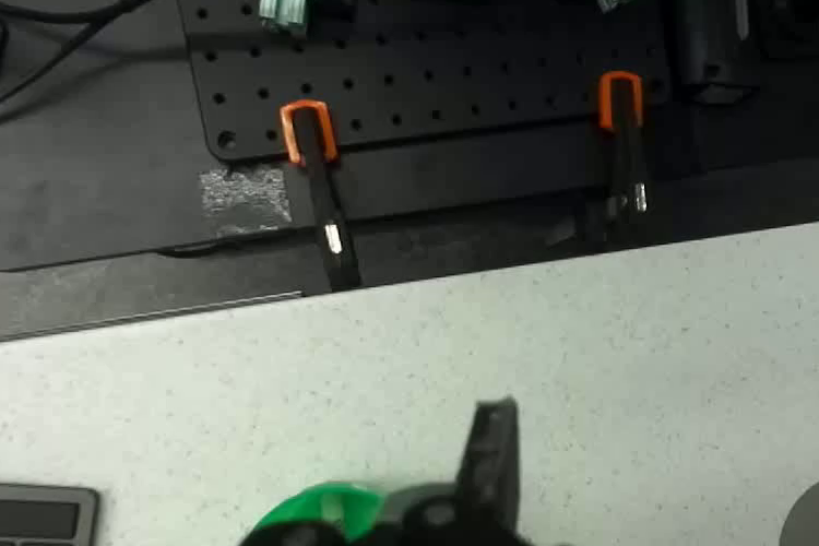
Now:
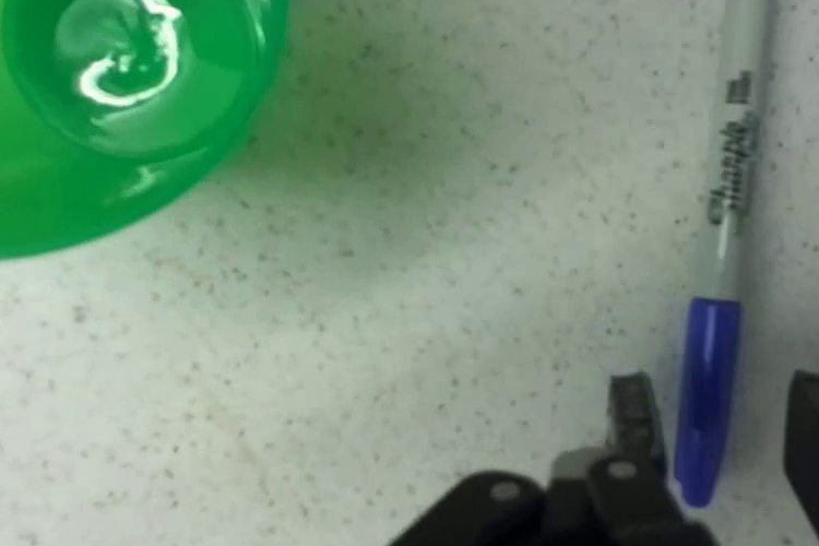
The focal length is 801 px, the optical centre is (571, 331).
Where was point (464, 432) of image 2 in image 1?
out of view
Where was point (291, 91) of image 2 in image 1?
out of view
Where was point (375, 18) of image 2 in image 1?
out of view
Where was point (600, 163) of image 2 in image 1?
out of view
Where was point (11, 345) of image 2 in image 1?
out of view
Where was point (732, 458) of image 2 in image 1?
out of view
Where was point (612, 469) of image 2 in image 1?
on the gripper
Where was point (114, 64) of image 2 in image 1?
out of view
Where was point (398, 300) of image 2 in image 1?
out of view
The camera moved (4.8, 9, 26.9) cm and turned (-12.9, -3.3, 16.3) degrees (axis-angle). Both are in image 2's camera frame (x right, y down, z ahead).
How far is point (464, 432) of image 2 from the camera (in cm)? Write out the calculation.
Same point in image 1: out of view, so can't triangulate
Depth by eye ≈ 19.3 cm
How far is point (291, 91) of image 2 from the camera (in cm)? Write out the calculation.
Same point in image 1: out of view, so can't triangulate
Depth by eye ≈ 17.3 cm
